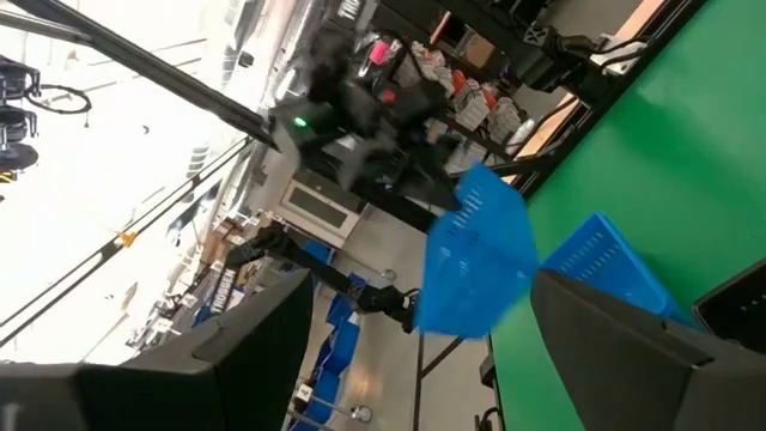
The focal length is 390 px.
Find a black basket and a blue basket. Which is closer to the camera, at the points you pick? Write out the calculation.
Black basket: at (730, 310), depth ≈ 26.5 cm
Blue basket: at (461, 298), depth ≈ 34.0 cm
Compare the depths: 26.5 < 34.0
Closer: black basket
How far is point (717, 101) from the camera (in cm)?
43.2
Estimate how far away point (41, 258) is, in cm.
267.7
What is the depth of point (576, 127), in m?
0.654
